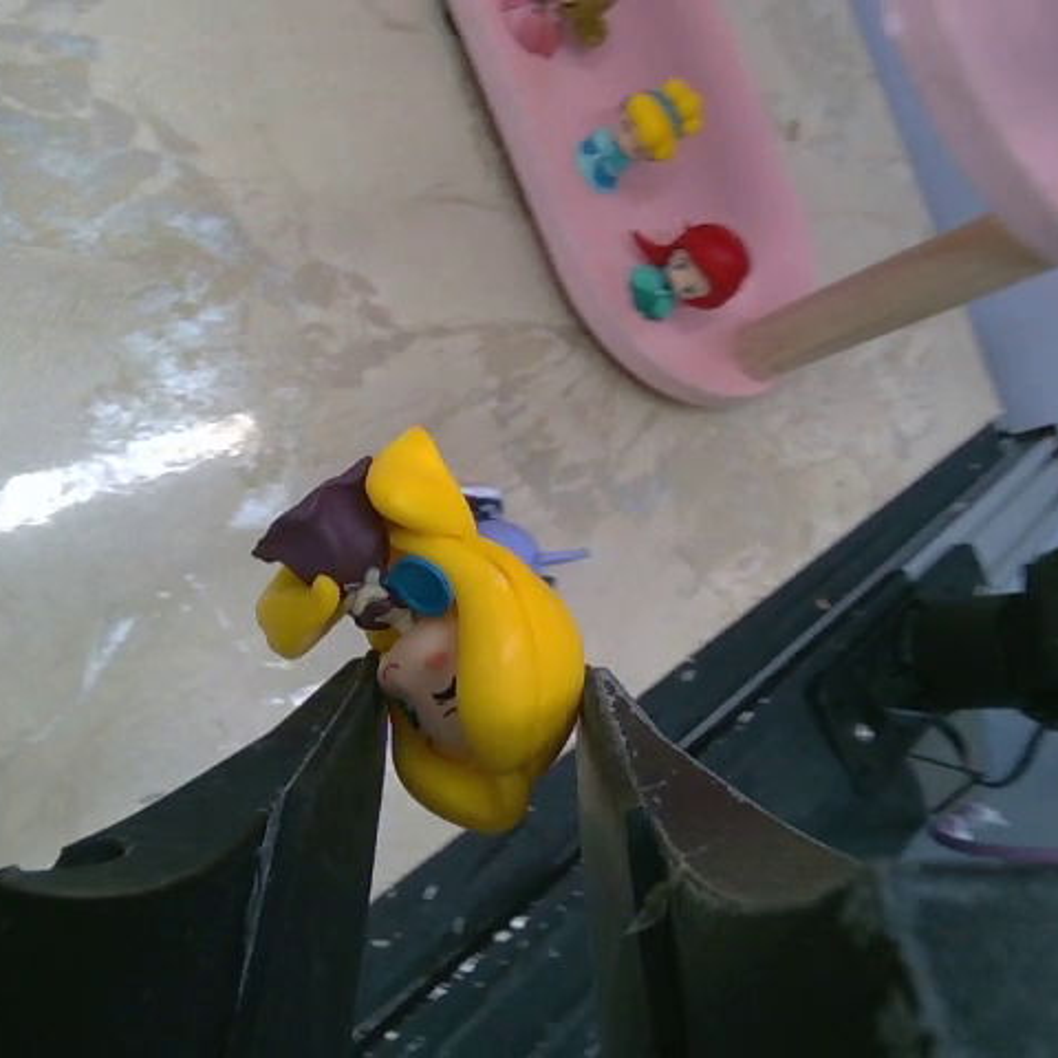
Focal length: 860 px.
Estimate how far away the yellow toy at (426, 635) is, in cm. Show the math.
True size ≈ 5.4 cm
Edges: (312, 494), (539, 775)
Size in the image = √((539 - 312)² + (775 - 494)²) = 361 px
Depth = focal length × true size / size in the image = 860 × 5.4 / 361 = 12.9 cm
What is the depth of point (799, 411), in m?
0.494
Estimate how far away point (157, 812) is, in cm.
8.3
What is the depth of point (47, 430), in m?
0.265
